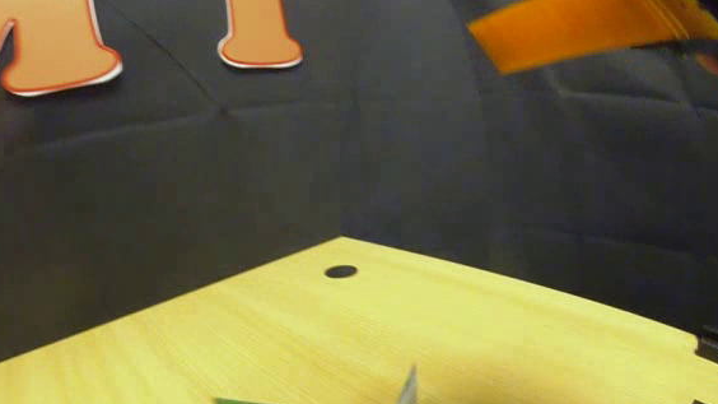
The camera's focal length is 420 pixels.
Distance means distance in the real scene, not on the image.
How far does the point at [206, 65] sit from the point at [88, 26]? 0.184 m
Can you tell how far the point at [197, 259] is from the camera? 0.598 m
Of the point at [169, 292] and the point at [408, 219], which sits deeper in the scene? the point at [408, 219]
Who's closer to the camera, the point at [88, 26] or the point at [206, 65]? the point at [88, 26]
